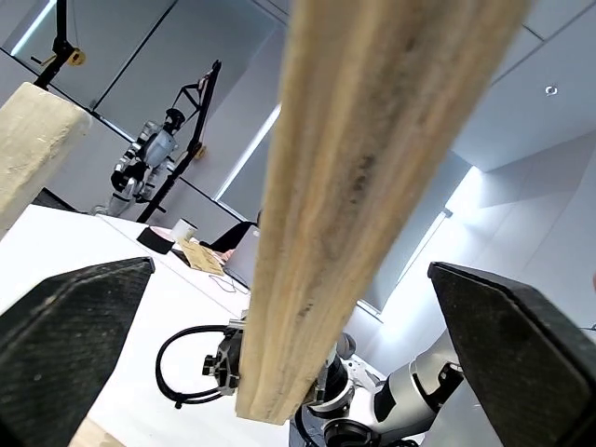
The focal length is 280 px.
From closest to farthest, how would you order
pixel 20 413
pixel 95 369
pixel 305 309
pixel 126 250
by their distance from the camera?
pixel 20 413
pixel 95 369
pixel 305 309
pixel 126 250

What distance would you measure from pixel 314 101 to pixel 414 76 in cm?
2.2

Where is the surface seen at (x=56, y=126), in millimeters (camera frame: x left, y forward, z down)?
(134, 155, -65)

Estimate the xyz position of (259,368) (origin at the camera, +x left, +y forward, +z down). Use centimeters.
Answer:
(2.0, 14.0, 6.2)

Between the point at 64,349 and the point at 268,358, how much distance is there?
0.287 ft

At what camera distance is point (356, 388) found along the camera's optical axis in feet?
1.19

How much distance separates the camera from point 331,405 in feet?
1.10

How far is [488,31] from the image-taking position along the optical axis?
5.6 cm

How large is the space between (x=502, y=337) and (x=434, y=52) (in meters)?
0.06

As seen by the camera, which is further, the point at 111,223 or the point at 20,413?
the point at 111,223

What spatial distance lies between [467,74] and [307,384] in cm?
14.7

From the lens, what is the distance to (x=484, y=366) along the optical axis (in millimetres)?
68

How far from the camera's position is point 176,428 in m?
0.33

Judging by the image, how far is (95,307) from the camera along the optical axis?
69 mm

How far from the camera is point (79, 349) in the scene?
64mm

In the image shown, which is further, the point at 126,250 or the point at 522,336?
the point at 126,250

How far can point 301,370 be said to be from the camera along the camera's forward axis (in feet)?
0.46

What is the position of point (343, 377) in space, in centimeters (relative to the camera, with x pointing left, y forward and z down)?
(-5.3, 33.7, 16.1)

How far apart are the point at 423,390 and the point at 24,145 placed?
40.4cm

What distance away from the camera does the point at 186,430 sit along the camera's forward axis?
333mm

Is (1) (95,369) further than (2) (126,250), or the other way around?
(2) (126,250)

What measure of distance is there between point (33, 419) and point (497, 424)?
9.6cm

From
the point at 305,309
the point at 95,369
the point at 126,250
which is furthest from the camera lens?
the point at 126,250
